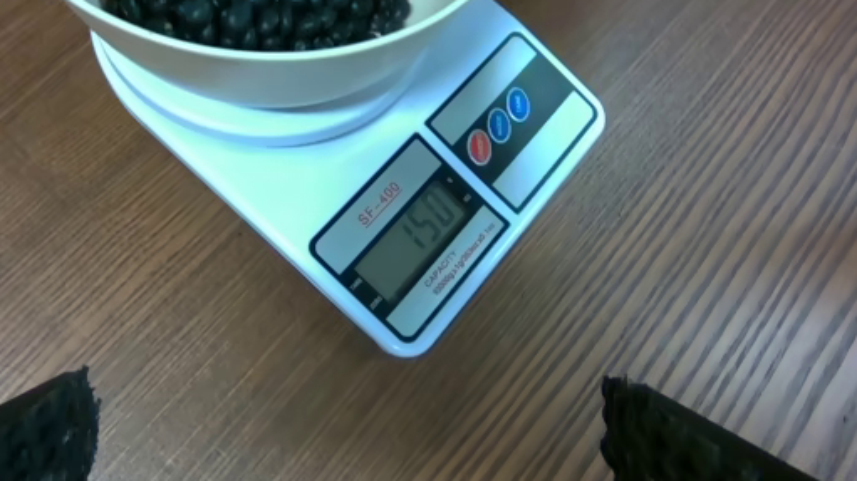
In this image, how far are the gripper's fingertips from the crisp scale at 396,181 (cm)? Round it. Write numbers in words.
Fourteen centimetres
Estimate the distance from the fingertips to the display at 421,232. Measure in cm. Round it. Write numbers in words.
Thirteen centimetres
